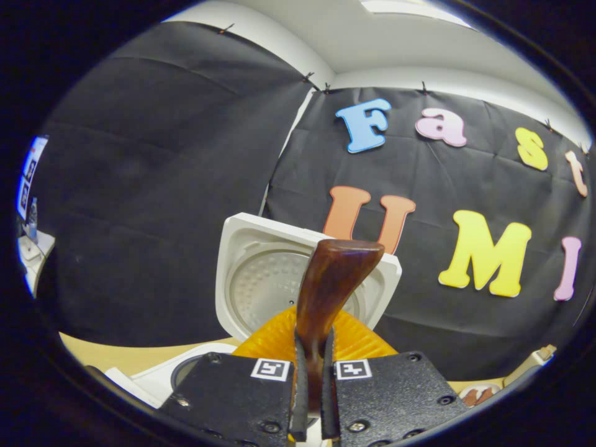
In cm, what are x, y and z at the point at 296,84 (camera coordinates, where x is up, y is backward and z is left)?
(94.1, -89.9, 2.7)

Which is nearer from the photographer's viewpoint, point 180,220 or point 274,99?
point 180,220

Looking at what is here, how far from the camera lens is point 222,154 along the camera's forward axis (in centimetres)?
72.3

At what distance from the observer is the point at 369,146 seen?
0.758 m

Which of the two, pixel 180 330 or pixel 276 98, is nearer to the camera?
pixel 180 330

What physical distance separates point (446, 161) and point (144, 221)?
4.030 ft

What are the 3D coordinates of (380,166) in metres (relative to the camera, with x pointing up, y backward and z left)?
(0.260, -0.714, -0.328)

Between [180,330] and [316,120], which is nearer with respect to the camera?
[180,330]

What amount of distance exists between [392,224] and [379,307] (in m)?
0.514

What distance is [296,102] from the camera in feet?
3.064

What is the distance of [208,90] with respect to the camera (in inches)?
25.73

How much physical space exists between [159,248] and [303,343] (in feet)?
2.544

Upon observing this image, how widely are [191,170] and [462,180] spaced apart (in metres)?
1.029

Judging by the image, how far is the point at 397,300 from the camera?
1.795 feet

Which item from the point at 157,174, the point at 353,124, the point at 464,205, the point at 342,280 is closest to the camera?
the point at 342,280

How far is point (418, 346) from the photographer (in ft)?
1.479

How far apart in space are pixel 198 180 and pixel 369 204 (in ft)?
2.158

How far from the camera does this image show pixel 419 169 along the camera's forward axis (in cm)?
63.0

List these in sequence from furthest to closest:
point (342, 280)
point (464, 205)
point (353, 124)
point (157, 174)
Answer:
point (353, 124), point (157, 174), point (464, 205), point (342, 280)

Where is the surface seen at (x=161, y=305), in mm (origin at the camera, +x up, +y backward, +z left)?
(-401, -649, 611)

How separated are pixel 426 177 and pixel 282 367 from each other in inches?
30.71

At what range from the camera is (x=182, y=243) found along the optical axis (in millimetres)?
679

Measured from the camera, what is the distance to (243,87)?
70.2 centimetres
